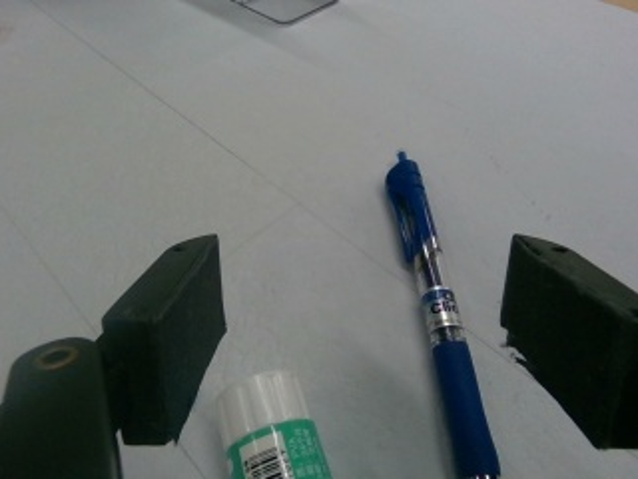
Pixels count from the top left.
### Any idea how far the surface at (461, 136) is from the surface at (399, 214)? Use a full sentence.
The actual distance between the surface at (461, 136) and the surface at (399, 214) is close to 6.9 cm.

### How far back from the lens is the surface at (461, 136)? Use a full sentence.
Seen from the camera, the surface at (461, 136) lies at a depth of 21.9 cm.

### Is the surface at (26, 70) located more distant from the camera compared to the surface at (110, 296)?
yes

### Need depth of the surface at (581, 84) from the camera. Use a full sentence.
From the lens, the surface at (581, 84) is about 24.9 cm away.

